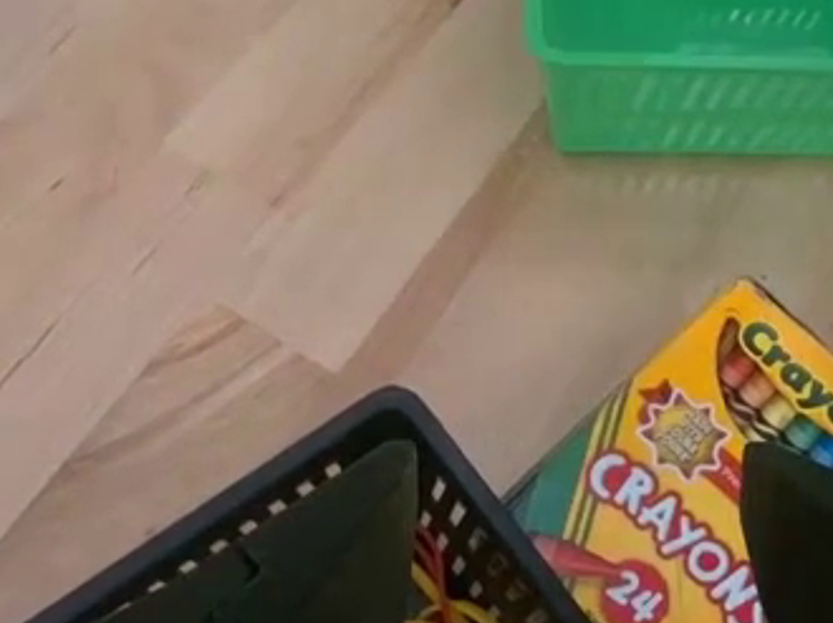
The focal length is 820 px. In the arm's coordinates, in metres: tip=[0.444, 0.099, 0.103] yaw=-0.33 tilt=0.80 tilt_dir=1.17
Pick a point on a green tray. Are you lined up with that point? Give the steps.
Green tray: pixel (778, 13)
Where the gripper would land if lowered straight down: (545, 557)
Gap right in the picture ≈ 0.092 m
Gap up in the picture ≈ 0.202 m
Picture right, in the arm's axes = (cos(yaw), sin(yaw)) = (cos(-0.33), sin(-0.33)) = (0.946, -0.324)
Picture up, in the arm's axes = (-sin(yaw), cos(yaw)) = (0.324, 0.946)
Move = gap right * picture right + gap up * picture up = 0.092 * (0.946, -0.324) + 0.202 * (0.324, 0.946) = (0.152, 0.161) m
Target = tip + move = (0.444, 0.099) + (0.152, 0.161) = (0.596, 0.260) m
Length of the move = sqrt(0.152^2 + 0.161^2) = 0.221 m
Lined up (within 0.02 m)? 0.221 >= 0.02, so no
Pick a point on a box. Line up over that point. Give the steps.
Box: pixel (627, 500)
Where the gripper would land if lowered straight down: (545, 557)
Gap right in the picture ≈ 0.022 m
Gap up in the picture ≈ 0.018 m
Picture right, in the arm's axes = (cos(yaw), sin(yaw)) = (cos(-0.33), sin(-0.33)) = (0.946, -0.324)
Picture up, in the arm's axes = (-sin(yaw), cos(yaw)) = (0.324, 0.946)
Move = gap right * picture right + gap up * picture up = 0.022 * (0.946, -0.324) + 0.018 * (0.324, 0.946) = (0.027, 0.010) m
Target = tip + move = (0.444, 0.099) + (0.027, 0.010) = (0.471, 0.109) m
Length of the move = sqrt(0.027^2 + 0.010^2) = 0.029 m
Lined up before moving (within 0.02 m)? 0.029 >= 0.02, so no
